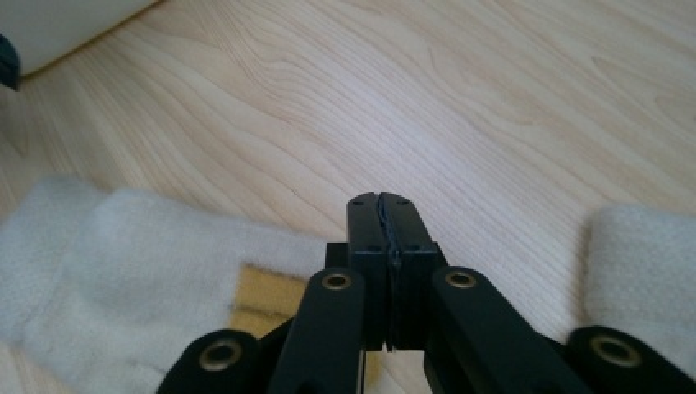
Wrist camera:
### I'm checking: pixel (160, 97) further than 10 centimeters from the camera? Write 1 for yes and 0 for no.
1

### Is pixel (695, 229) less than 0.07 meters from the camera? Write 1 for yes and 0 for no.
0

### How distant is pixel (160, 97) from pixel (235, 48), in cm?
5.8 centimeters

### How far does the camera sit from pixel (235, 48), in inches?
9.3 inches

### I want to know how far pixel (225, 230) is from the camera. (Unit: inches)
6.7 inches

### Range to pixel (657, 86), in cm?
19.3 centimeters

